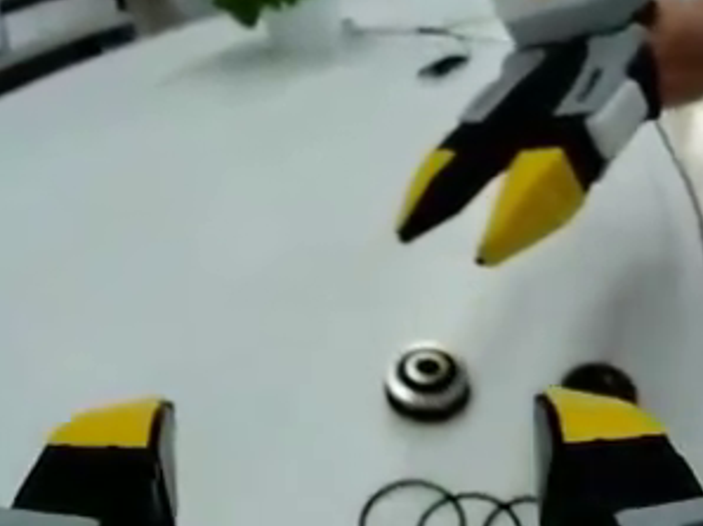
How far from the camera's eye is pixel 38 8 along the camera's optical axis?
186.0 centimetres

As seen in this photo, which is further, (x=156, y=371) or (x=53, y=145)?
(x=53, y=145)

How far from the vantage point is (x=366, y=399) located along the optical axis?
253 millimetres

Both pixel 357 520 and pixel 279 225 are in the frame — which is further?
pixel 279 225

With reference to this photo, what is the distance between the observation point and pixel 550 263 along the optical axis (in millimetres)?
325

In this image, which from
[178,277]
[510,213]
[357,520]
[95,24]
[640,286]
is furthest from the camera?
[95,24]

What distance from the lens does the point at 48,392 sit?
255mm

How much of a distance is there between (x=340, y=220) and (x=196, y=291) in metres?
0.125

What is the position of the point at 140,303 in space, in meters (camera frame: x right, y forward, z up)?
(-0.143, 0.321, -0.031)

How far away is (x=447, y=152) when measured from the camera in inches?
9.17

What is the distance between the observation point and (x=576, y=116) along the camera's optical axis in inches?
7.06

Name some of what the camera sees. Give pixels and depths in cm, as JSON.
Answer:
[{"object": "wheel", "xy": [430, 380], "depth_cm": 23.8}]

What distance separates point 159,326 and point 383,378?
0.145 m

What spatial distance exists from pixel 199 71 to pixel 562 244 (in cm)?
69.9

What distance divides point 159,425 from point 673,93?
287 mm

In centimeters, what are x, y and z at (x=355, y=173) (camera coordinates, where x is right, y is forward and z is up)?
(0.3, 45.1, 8.1)

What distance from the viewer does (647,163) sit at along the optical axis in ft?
1.391

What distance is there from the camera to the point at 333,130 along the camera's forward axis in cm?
53.7
